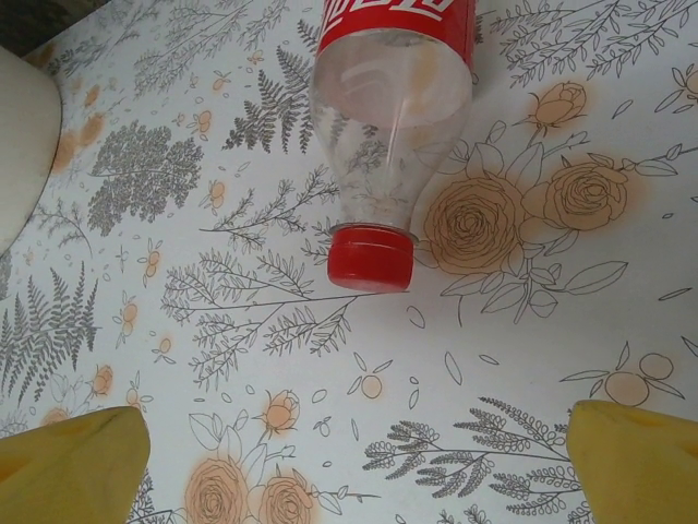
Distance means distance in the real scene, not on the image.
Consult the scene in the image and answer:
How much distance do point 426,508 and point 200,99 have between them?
0.270 metres

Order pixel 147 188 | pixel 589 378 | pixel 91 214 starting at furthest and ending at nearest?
pixel 91 214, pixel 147 188, pixel 589 378

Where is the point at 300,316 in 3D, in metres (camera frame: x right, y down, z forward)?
(-0.024, 0.025, 0.200)

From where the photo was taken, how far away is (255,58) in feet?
0.874

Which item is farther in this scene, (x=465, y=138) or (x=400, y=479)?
(x=465, y=138)

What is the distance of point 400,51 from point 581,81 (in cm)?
7.5

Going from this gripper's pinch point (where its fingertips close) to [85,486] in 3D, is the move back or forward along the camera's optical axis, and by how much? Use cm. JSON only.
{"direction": "back", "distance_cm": 1.9}

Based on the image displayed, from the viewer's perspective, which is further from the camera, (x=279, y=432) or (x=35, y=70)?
(x=35, y=70)

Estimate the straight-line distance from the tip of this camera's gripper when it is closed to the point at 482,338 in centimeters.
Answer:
8.0

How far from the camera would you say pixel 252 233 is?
0.229 metres

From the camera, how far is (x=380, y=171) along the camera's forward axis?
0.524 feet

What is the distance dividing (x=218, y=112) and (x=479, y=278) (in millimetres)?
199

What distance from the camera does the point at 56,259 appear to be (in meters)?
0.326

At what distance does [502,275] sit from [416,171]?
51 mm

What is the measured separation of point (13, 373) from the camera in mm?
314

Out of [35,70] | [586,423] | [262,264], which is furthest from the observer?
[35,70]

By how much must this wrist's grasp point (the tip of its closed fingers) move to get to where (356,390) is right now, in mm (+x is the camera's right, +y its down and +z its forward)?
(0, 18, 84)

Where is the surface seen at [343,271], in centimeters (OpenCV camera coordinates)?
(-0.3, 0.3, 14.3)

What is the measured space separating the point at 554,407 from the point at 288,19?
255 mm

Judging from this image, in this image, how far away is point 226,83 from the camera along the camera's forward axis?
27.5cm

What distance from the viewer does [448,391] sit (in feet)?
0.521

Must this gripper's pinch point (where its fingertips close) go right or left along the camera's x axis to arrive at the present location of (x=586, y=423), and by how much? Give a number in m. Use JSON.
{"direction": "right", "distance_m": 0.047}

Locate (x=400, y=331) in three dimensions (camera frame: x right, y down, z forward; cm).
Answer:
(2.0, 2.8, 17.4)

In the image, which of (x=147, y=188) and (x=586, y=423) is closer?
(x=586, y=423)

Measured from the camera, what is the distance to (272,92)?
25.1cm

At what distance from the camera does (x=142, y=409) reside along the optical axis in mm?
237

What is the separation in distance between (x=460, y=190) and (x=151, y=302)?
192 millimetres
